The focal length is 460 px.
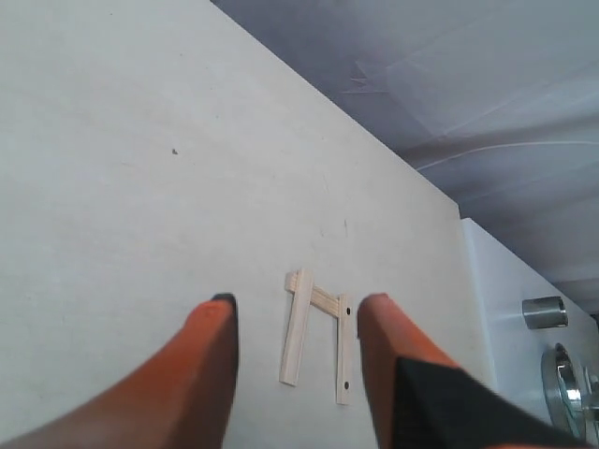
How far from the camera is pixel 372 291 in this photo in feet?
1.949

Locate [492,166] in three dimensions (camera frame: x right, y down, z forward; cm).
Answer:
(42.3, -8.0, 100.8)

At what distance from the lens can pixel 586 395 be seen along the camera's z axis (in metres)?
1.396

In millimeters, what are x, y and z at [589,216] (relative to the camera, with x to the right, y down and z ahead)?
(754, 35, 1206)

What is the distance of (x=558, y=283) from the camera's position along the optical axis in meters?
1.668

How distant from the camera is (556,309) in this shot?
3.586 feet

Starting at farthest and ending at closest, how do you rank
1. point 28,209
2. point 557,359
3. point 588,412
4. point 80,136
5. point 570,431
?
point 588,412
point 557,359
point 570,431
point 80,136
point 28,209

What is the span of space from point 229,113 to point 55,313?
0.850 ft

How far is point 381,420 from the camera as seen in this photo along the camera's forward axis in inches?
3.96

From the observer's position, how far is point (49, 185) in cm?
30.0

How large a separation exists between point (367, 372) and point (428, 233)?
73.9cm

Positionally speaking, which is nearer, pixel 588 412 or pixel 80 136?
pixel 80 136

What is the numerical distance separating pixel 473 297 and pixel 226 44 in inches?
26.82

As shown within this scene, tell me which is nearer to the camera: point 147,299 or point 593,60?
point 147,299

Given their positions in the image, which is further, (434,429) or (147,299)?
(147,299)

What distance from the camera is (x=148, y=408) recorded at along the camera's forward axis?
0.222 feet

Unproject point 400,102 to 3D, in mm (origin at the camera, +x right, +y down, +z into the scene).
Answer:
(182, -180, 827)

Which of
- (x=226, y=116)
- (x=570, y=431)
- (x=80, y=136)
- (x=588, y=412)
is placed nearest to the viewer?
(x=80, y=136)

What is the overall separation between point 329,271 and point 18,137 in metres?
0.340

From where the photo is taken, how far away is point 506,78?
30.20 inches

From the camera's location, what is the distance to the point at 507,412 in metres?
0.069

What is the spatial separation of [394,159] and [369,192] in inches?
5.81

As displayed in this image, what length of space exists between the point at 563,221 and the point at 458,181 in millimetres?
388
